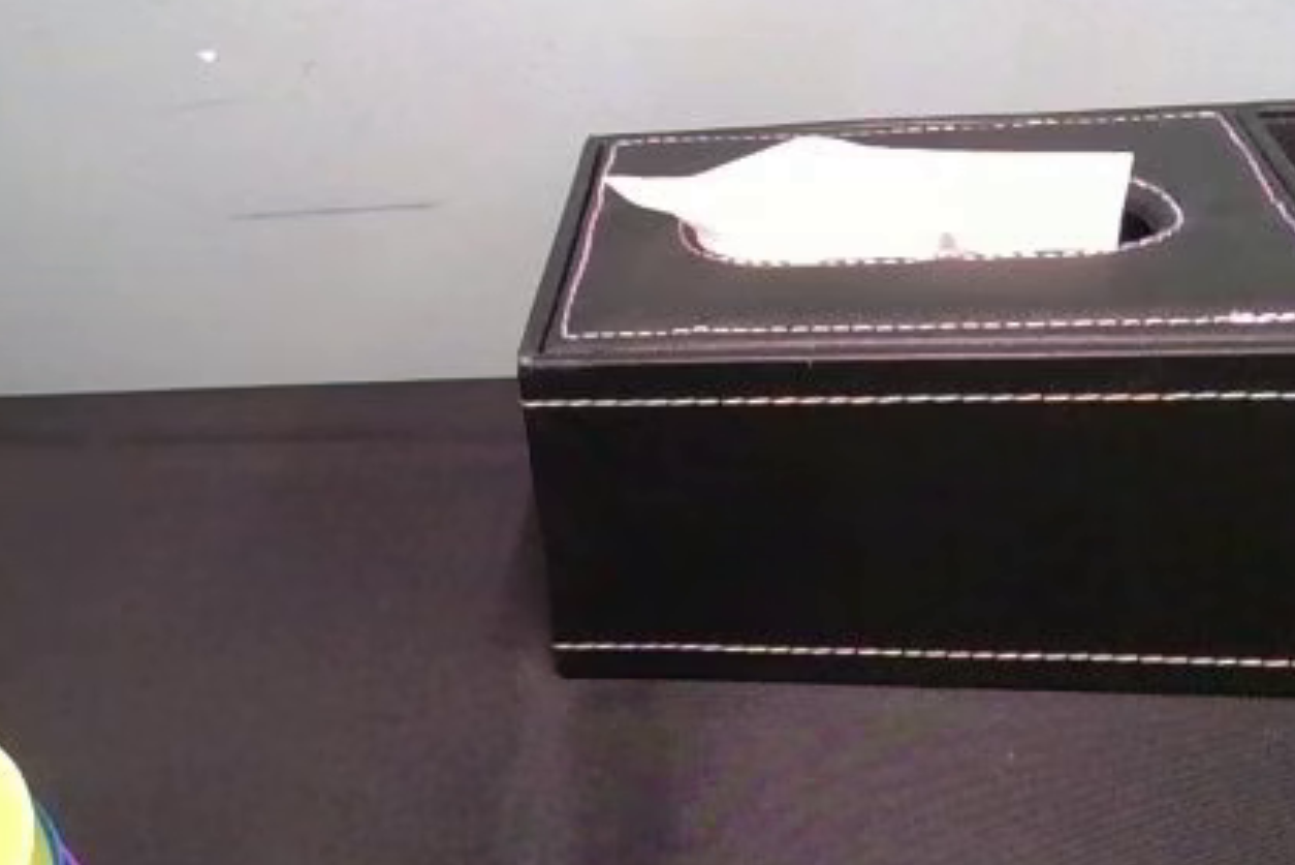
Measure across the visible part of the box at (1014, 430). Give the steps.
True size: about 14.6 cm
Edges: (1014, 119), (1014, 683)
Apparent size = 683 - 119 = 564 px
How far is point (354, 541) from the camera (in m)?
0.379
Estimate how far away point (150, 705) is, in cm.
33.4
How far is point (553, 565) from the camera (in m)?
0.298
